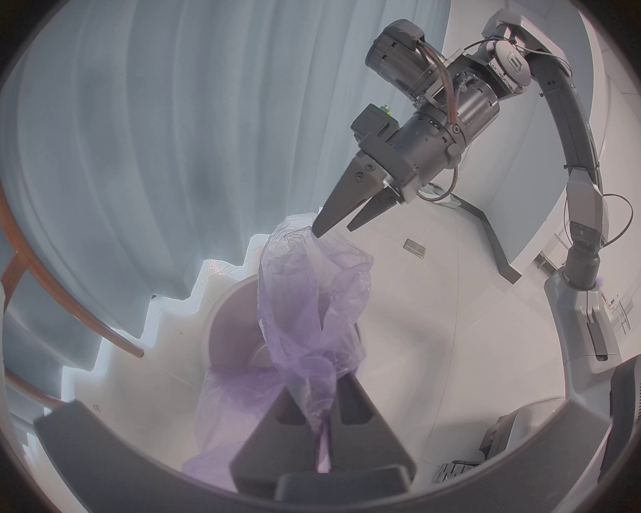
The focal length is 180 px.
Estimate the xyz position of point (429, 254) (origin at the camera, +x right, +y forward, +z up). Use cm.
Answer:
(58.6, 87.9, 1.4)

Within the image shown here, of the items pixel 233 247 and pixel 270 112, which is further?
pixel 233 247

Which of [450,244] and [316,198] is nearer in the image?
[316,198]

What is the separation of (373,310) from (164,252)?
61.6cm

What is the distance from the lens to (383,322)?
552 millimetres

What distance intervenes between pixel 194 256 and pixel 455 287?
3.414 ft

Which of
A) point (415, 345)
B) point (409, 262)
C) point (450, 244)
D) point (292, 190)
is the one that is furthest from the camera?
point (450, 244)

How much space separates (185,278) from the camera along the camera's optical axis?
406 mm

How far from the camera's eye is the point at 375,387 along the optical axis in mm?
394

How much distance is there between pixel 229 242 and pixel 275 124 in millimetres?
362

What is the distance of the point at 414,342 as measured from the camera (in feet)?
1.653

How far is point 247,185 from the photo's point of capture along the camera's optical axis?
0.482 metres

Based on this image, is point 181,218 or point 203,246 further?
point 203,246

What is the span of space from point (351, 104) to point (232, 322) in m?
0.827

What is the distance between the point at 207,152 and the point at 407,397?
30.57 inches

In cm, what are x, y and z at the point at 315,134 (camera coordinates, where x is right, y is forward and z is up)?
(-1.6, 56.4, 43.0)

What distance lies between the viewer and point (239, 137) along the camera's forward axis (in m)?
0.370

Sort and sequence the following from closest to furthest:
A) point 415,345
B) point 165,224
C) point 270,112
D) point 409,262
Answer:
point 165,224 → point 270,112 → point 415,345 → point 409,262

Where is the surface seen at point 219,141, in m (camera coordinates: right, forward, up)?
(-0.210, 0.310, 0.244)

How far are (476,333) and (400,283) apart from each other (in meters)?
0.390

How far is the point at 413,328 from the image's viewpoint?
545 mm

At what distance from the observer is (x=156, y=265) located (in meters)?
0.331

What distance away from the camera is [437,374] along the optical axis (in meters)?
0.426
